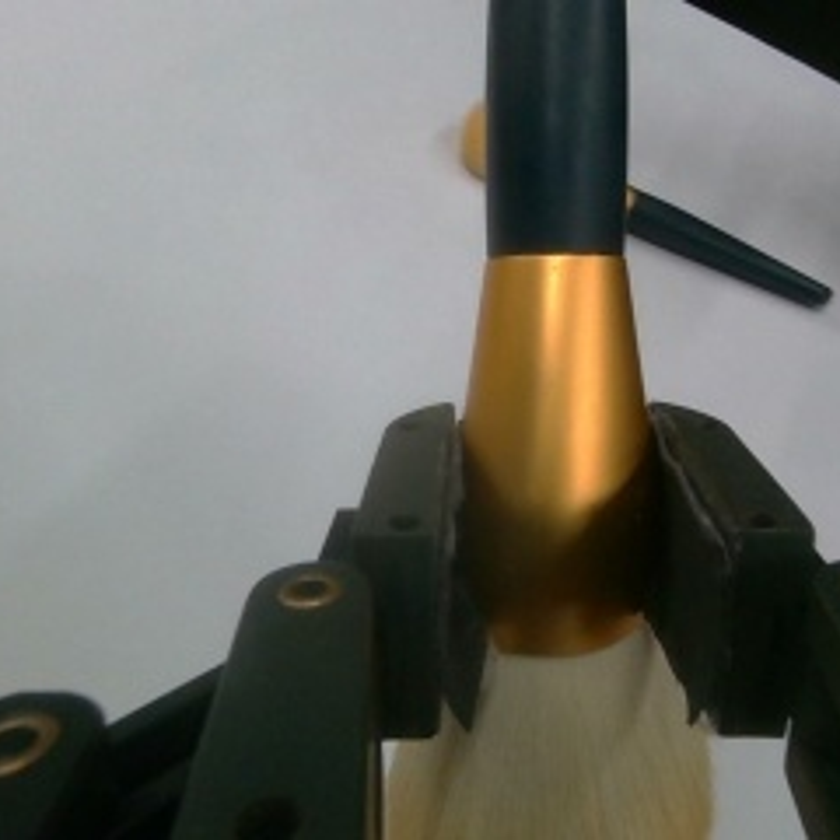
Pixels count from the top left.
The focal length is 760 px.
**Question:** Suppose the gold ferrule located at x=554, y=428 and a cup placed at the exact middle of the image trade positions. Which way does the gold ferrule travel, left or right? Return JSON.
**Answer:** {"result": "left"}

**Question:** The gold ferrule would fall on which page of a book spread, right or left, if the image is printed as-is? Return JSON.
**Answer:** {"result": "right"}

